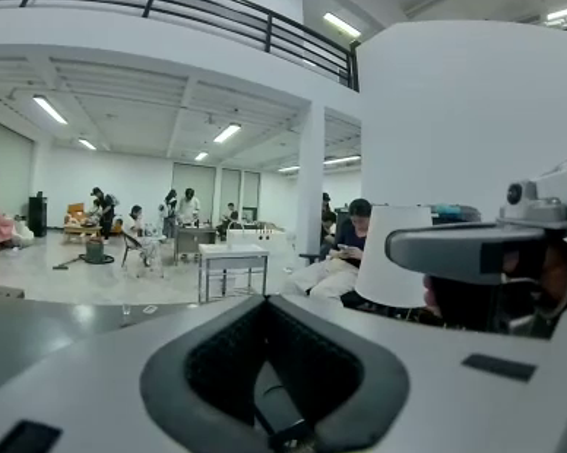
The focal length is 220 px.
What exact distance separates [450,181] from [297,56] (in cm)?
254.4

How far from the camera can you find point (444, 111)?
86.00 inches

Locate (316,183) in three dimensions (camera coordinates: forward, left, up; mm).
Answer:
(2753, -422, 539)

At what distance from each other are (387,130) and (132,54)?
3272 millimetres

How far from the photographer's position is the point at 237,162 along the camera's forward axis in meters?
5.341

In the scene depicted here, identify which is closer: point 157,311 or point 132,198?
point 157,311

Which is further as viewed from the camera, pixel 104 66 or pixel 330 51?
pixel 330 51

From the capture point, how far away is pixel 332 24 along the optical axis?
411.3 cm

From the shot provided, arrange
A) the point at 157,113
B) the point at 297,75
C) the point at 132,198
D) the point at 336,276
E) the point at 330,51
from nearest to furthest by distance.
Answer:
the point at 336,276 < the point at 297,75 < the point at 330,51 < the point at 157,113 < the point at 132,198

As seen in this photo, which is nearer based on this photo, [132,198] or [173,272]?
[173,272]

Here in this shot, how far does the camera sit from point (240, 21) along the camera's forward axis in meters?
2.020

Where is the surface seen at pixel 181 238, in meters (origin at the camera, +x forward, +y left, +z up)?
(4.061, 1.964, -0.282)

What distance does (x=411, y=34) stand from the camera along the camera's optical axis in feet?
7.347

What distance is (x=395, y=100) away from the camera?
2669 millimetres

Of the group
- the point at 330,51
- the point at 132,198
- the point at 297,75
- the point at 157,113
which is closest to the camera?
the point at 297,75

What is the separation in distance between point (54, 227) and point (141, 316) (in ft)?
18.425

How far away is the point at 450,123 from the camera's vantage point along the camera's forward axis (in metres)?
2.158

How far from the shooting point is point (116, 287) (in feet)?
8.643

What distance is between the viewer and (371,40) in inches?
108.50

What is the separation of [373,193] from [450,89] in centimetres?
172.3

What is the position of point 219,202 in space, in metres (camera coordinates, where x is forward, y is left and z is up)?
(5.345, 1.585, 0.584)

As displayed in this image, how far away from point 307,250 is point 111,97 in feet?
12.096

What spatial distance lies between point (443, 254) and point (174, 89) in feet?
11.345
